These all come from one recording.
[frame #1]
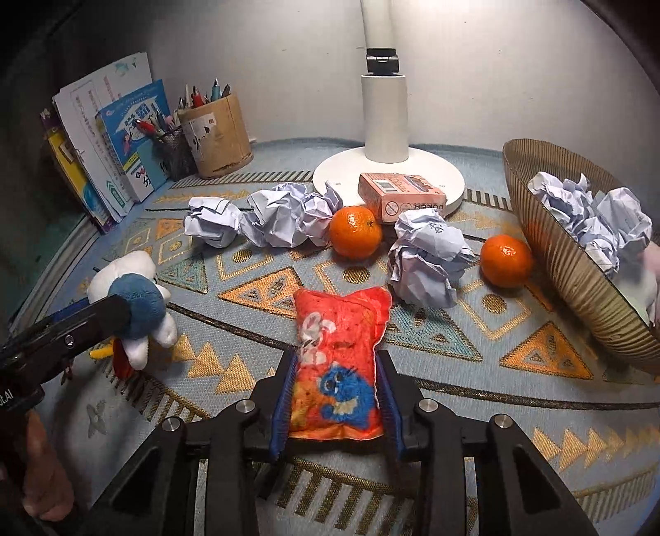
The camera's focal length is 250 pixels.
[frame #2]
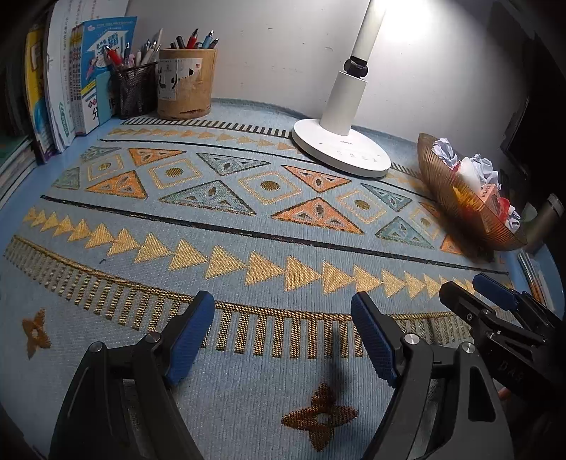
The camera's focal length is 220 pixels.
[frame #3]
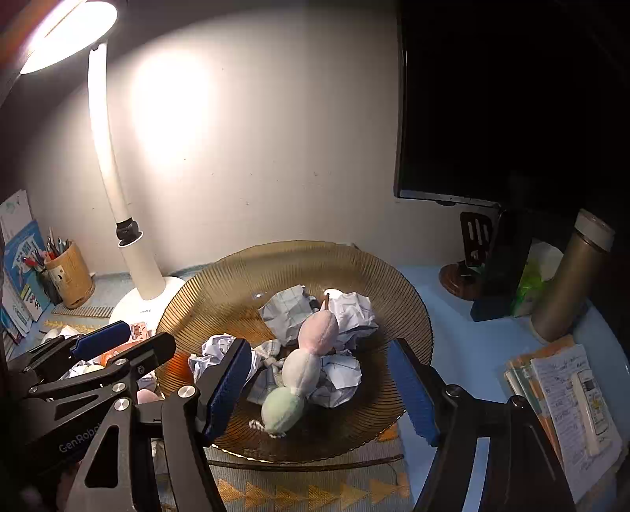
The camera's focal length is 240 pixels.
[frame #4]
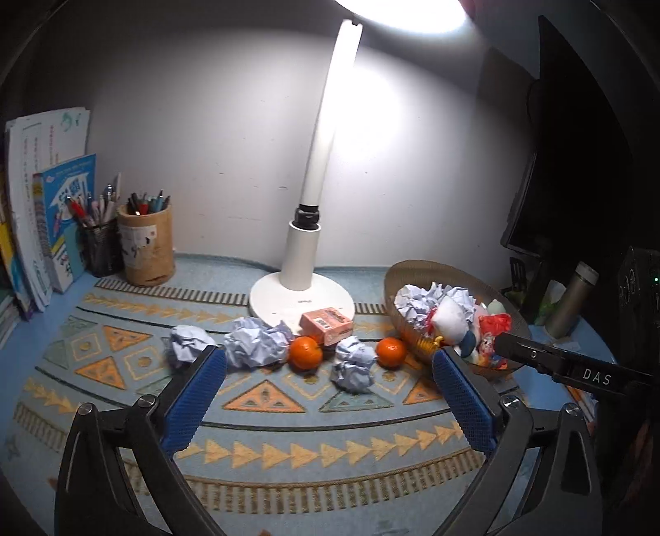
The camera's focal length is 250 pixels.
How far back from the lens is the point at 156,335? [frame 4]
About 26.6 centimetres.
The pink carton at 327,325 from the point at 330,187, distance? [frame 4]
About 22.8 centimetres.
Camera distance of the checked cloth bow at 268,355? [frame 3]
About 24.8 centimetres.
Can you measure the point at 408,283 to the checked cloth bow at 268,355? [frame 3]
About 16.8 centimetres.
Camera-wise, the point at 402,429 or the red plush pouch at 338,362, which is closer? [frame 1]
The point at 402,429.
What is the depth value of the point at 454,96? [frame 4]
About 32.7 centimetres.
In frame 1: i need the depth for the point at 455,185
About 20.9 centimetres.
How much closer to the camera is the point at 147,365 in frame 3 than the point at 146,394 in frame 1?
2.9 centimetres.
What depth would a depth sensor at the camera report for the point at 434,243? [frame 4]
About 47.9 centimetres.
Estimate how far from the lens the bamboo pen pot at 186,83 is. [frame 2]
About 23.9 centimetres.
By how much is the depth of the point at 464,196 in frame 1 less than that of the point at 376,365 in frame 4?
8.6 centimetres.
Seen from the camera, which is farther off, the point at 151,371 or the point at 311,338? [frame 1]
The point at 151,371.
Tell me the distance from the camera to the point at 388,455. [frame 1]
About 10.4 centimetres.
